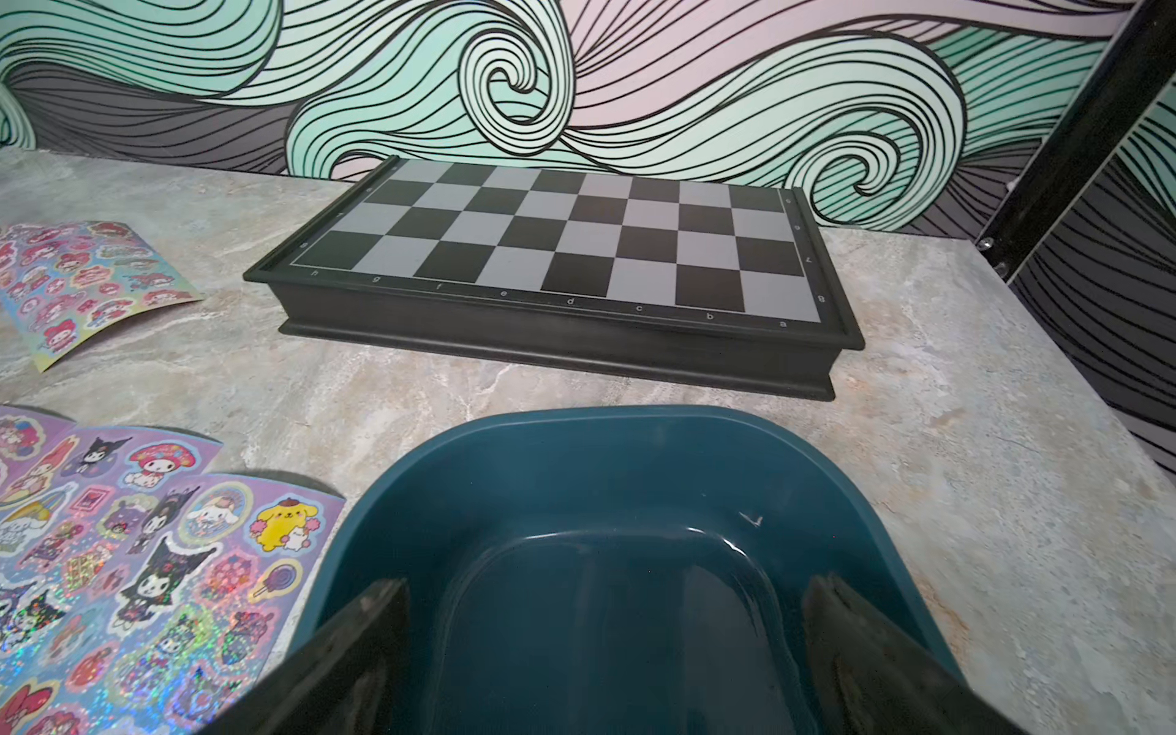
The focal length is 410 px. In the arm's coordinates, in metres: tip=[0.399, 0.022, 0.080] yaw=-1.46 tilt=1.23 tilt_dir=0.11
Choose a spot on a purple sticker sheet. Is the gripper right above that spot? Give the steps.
Purple sticker sheet: at (157, 560)
Going straight down, the gripper lands at: (599, 666)
Error right in the image ≈ -0.186 m
Error up in the image ≈ 0.035 m
Image right, in the arm's axes = (cos(yaw), sin(yaw)) = (cos(-1.46), sin(-1.46)) = (0.111, -0.994)
Image up, in the arm's axes = (-sin(yaw), cos(yaw)) = (0.994, 0.111)
Move = error right × image right + error up × image up = -0.186 × (0.111, -0.994) + 0.035 × (0.994, 0.111) = (0.014, 0.189) m
Target = tip + move = (0.399, 0.022) + (0.014, 0.189) = (0.413, 0.211) m
Distance to move = √(0.014² + 0.189²) = 0.190 m
Lined up (within 0.02 m)? 0.190 ≥ 0.02, so no
